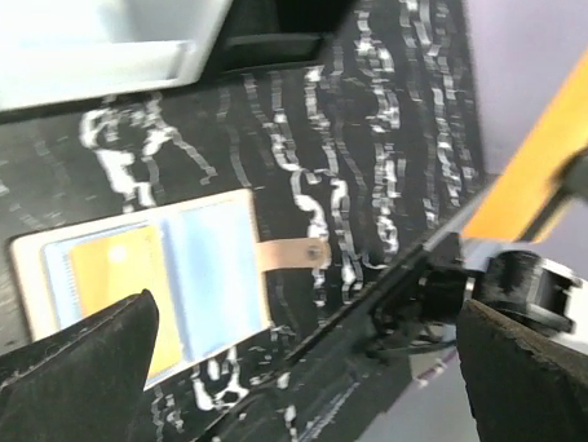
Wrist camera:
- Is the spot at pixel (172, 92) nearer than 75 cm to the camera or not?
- yes
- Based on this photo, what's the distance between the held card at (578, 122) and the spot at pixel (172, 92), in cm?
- roughly 23.0 cm
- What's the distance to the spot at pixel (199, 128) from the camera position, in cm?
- roughly 33.1 cm
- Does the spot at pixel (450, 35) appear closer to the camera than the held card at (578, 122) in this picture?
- no
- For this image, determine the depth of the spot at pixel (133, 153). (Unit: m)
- roughly 0.296 m
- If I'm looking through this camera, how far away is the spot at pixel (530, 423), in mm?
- roughly 94 mm
